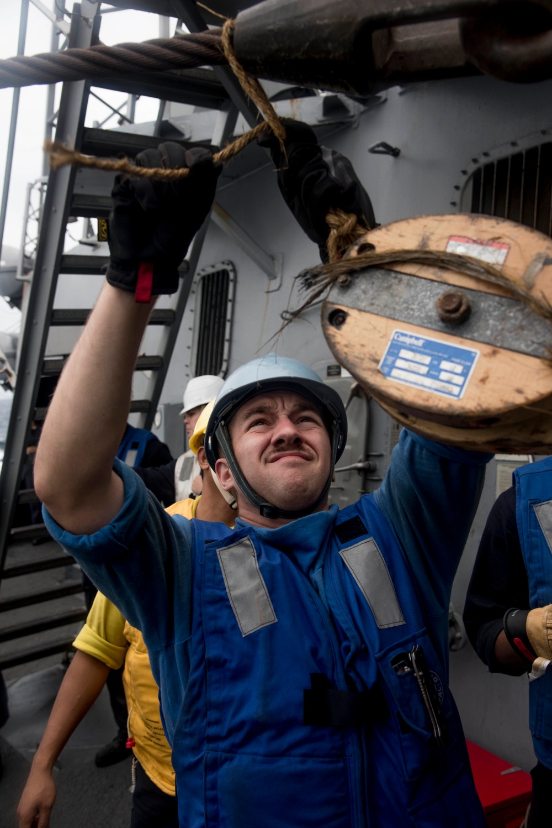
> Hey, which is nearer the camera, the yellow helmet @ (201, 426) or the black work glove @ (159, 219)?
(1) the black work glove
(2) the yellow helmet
1
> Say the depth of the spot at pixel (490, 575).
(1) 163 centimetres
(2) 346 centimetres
1
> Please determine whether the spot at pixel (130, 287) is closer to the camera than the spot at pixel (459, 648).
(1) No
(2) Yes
2
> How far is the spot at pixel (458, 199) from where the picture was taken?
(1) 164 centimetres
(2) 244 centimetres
2
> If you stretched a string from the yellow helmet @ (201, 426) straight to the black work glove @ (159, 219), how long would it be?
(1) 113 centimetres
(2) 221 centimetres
1
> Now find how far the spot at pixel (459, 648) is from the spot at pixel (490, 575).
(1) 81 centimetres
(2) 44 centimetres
1
